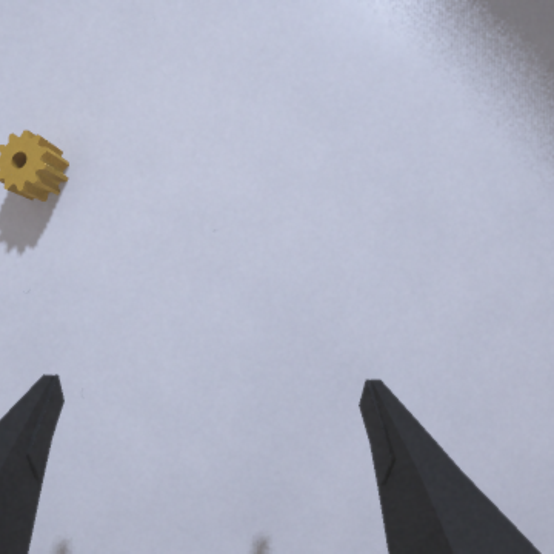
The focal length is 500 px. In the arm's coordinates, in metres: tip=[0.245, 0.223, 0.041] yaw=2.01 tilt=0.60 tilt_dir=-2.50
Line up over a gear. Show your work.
Gear: at (36, 170)
Where the gripper would land, going straight down: (237, 361)
Gap right in the picture ≈ -0.072 m
Gap up in the picture ≈ 0.069 m
Picture right, in the arm's axes = (cos(yaw), sin(yaw)) = (cos(2.01), sin(2.01)) = (-0.425, 0.905)
Picture up, in the arm's axes = (-sin(yaw), cos(yaw)) = (-0.905, -0.425)
Move = gap right * picture right + gap up * picture up = -0.072 * (-0.425, 0.905) + 0.069 * (-0.905, -0.425) = (-0.032, -0.094) m
Goal = tip + move = (0.245, 0.223) + (-0.032, -0.094) = (0.213, 0.129) m
Distance to move = sqrt((-0.032)^2 + (-0.094)^2) = 0.099 m
Lined up already (within 0.02 m)? 0.099 >= 0.02, so no
